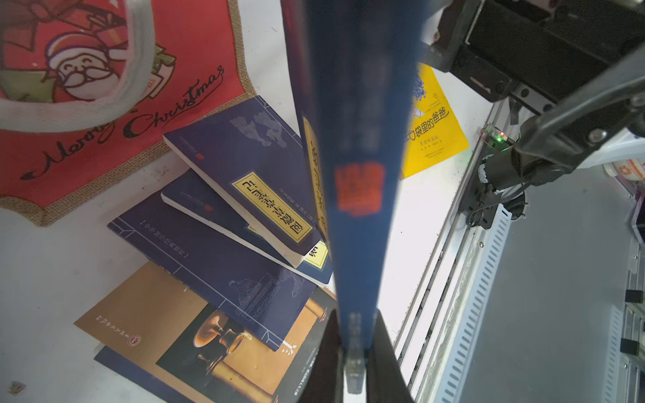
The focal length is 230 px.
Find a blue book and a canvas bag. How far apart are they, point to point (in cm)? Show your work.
Blue book: pixel (243, 283), depth ~ 24.2 cm
Canvas bag: pixel (77, 56), depth ~ 15.2 cm
Gap in the image plane ~ 18.8 cm
Depth gap = 24.2 - 15.2 = 9.0 cm
Total distance = sqrt(gap in the image plane**2 + depth gap**2) = sqrt(18.8**2 + 9.0**2) = 20.8 cm
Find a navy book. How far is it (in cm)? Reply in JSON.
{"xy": [240, 147], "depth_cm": 27.5}
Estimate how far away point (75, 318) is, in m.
0.220
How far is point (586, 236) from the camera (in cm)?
52.1
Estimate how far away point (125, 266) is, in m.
0.242
